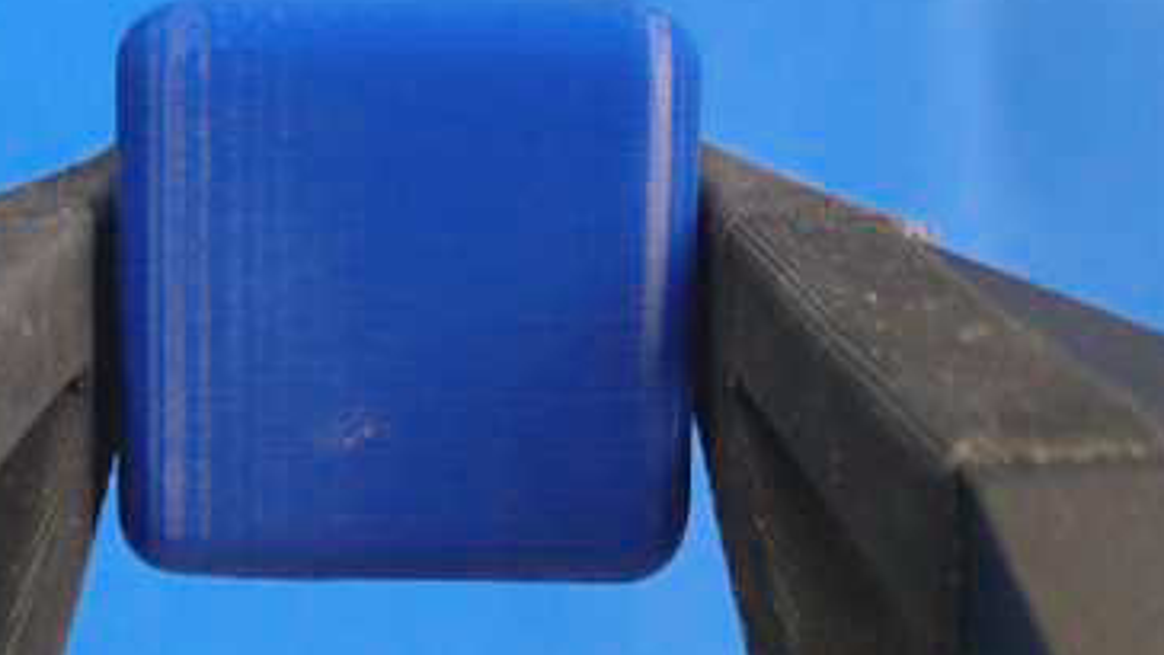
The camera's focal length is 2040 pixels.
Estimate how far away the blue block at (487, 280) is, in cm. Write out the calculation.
Real size ≈ 3.8 cm
Edges: (123, 277), (693, 283)
Size in the image = sqrt((693 - 123)^2 + (283 - 277)^2) = 570 px
Depth = focal length * real size / size in the image = 2040 * 3.8 / 570 = 13.6 cm
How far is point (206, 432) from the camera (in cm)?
13.6
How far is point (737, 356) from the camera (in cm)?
13.5
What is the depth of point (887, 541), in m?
0.103
